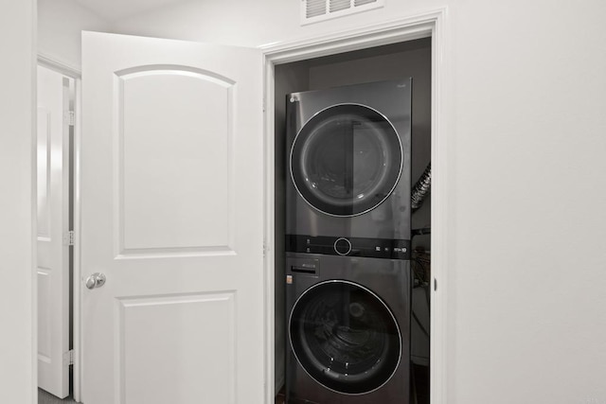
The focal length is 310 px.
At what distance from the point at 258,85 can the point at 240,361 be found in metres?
1.42

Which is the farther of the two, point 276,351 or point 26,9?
point 276,351

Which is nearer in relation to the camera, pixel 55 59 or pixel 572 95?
pixel 572 95

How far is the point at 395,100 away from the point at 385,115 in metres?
0.09

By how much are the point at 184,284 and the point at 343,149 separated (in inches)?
42.4

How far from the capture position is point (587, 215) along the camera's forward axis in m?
1.13

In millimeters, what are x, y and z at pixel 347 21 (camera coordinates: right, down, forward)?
(207, -852, 1443)

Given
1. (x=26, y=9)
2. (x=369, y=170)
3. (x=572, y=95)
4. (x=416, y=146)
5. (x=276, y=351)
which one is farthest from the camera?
(x=416, y=146)

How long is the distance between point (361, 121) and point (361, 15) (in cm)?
49

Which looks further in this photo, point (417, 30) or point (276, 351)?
point (276, 351)

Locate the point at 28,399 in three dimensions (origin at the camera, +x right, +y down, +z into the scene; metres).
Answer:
(-0.39, 0.28, 0.44)

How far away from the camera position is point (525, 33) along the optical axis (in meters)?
1.19

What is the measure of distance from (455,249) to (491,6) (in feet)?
3.26

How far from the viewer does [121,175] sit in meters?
1.46

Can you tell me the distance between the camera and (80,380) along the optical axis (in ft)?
6.41

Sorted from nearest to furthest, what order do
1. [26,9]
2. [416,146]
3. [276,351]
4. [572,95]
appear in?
1. [26,9]
2. [572,95]
3. [276,351]
4. [416,146]

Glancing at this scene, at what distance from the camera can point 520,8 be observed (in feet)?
3.91

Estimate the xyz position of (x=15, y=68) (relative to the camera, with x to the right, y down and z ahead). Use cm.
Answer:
(-40, -18, 42)

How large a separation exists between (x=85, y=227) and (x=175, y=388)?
88 centimetres

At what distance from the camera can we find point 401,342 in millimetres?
1572

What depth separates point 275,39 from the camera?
158 centimetres

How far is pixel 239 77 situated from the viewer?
1554 mm

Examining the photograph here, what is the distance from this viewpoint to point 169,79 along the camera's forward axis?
58.7 inches
